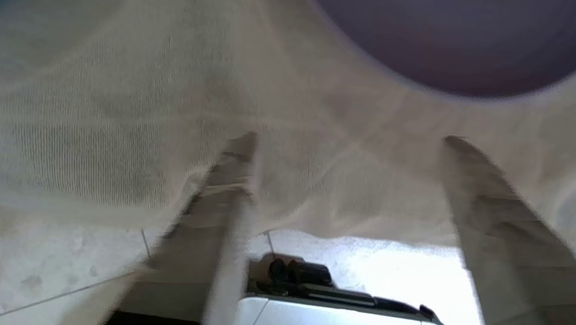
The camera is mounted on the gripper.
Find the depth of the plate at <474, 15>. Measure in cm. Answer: 17.7cm
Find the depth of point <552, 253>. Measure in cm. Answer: 8.4cm
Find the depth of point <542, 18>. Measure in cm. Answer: 18.2cm
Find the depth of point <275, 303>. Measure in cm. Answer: 40.7cm
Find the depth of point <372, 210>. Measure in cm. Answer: 17.9cm
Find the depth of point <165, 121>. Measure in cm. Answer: 16.2cm
